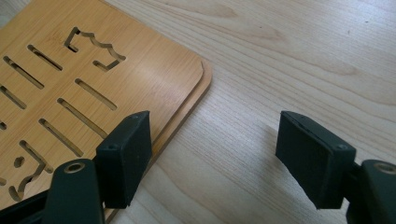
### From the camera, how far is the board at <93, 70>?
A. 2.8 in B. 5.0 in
B.

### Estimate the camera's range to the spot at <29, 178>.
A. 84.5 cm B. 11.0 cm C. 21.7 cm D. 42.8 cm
B.

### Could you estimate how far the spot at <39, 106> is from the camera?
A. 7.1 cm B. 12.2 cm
B.

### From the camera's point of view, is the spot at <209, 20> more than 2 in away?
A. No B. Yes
B.

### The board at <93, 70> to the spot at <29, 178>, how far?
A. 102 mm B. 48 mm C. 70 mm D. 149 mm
C.

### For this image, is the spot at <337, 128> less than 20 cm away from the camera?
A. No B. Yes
B.

